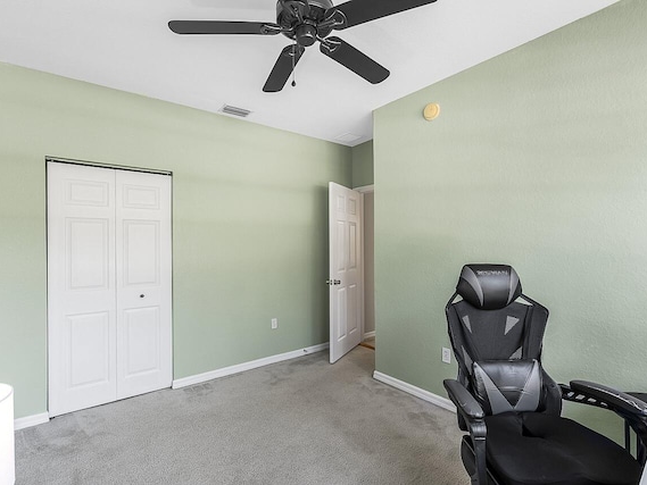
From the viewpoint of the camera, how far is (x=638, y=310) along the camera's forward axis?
1852mm

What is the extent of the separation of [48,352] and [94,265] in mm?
733

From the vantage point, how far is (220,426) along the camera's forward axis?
2506 mm

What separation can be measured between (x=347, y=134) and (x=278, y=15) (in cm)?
259

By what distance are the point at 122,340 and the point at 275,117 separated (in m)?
2.59

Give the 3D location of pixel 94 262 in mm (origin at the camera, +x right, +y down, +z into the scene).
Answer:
(-1908, 171, 2828)

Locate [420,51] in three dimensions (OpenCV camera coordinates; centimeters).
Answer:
(68, -135, 239)

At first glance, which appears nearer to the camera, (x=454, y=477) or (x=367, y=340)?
(x=454, y=477)

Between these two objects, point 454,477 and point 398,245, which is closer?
point 454,477

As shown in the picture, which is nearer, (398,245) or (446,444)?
(446,444)

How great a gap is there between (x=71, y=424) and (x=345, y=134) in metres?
3.78

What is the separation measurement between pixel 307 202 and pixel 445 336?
2237mm

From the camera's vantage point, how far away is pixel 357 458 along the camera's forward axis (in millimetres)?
2112

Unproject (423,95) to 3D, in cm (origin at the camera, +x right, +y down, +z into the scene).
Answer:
(88, -129, 296)

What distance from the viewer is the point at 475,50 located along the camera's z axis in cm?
239

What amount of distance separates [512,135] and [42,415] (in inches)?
160

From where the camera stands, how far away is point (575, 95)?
2.09 meters

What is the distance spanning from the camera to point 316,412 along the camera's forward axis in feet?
8.85

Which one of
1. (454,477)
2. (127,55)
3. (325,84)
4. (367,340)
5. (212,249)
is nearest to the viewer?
(454,477)

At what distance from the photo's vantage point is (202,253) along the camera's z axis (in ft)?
11.1

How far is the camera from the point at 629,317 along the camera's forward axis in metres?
1.88

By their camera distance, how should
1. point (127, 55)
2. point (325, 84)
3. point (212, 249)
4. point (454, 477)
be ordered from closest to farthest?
point (454, 477), point (127, 55), point (325, 84), point (212, 249)

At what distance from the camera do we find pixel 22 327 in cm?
253
